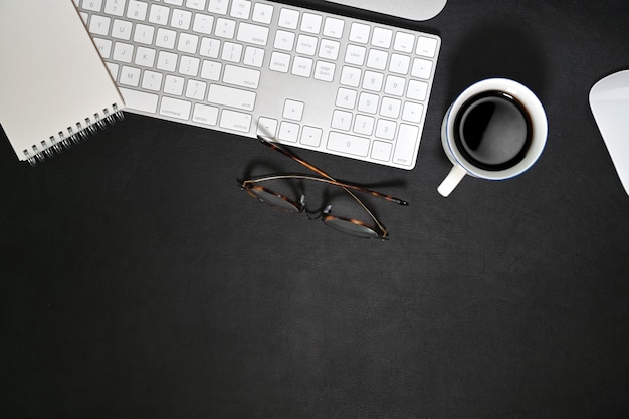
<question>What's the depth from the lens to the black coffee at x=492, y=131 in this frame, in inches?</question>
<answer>The camera is 27.3 inches from the black coffee at x=492, y=131.</answer>
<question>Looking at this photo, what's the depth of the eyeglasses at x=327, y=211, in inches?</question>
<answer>I'd estimate 29.0 inches.</answer>
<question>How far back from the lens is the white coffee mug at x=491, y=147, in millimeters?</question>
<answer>That's 692 millimeters.</answer>
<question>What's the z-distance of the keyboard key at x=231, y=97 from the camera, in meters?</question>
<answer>0.717 meters.</answer>
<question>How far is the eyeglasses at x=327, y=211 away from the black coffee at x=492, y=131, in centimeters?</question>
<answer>Roughly 15.6 centimeters.</answer>
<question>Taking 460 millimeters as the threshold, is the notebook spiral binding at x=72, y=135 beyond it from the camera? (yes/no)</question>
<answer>Yes.</answer>
